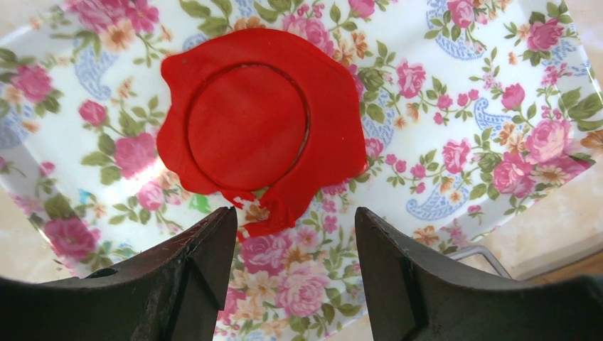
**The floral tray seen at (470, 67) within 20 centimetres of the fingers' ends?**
yes

